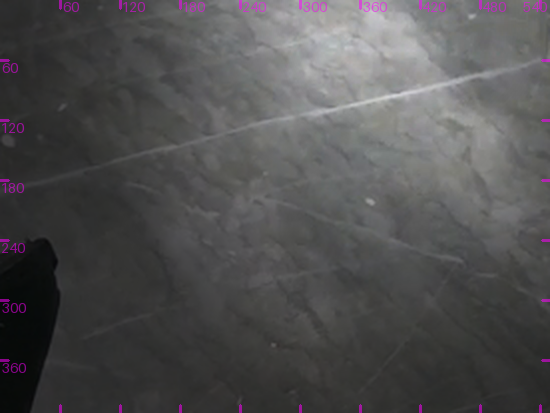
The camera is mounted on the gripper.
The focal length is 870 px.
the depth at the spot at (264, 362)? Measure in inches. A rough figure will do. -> roughly 14 in
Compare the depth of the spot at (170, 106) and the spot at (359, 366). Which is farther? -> the spot at (170, 106)
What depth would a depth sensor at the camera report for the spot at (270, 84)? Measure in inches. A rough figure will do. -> roughly 16 in
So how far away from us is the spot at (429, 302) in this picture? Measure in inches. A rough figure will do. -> roughly 14 in
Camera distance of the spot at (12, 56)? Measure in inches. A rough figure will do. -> roughly 17 in
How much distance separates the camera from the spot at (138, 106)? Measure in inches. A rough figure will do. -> roughly 16 in
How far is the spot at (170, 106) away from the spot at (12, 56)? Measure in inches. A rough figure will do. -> roughly 3 in
